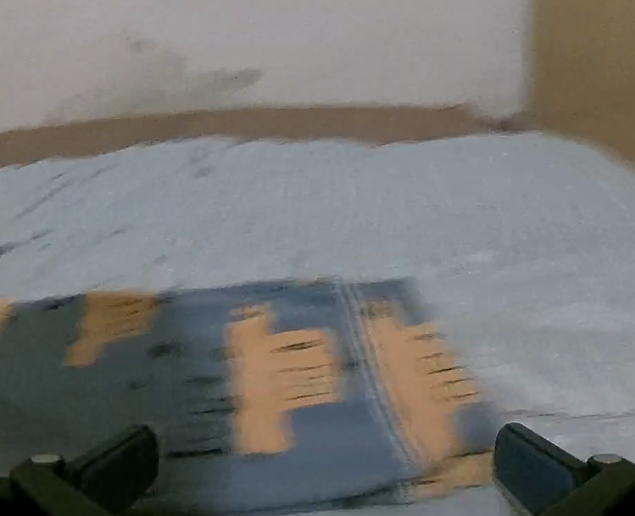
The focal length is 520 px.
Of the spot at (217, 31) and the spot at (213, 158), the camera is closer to the spot at (213, 158).
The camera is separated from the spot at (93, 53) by 136.0 centimeters.
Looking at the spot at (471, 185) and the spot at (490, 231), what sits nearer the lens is the spot at (490, 231).
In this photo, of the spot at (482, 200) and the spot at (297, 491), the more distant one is the spot at (482, 200).
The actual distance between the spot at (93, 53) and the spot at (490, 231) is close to 139.9 centimeters.
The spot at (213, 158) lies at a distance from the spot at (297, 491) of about 44.7 centimeters.
